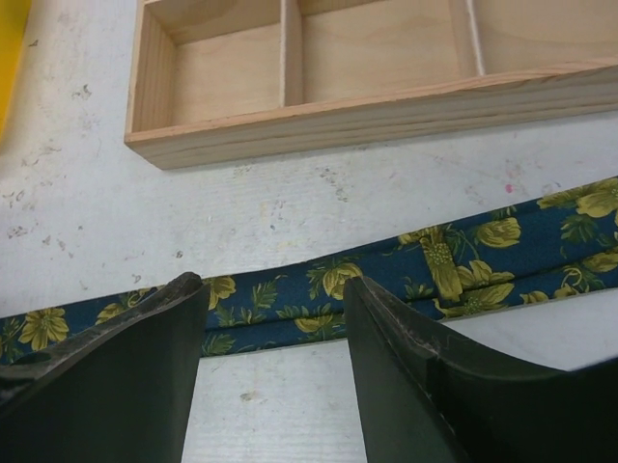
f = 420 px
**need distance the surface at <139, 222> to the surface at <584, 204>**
It comes to 28.8 cm.

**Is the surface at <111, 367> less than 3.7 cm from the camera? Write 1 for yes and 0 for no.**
0

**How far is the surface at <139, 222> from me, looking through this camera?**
Estimated at 31.0 cm.

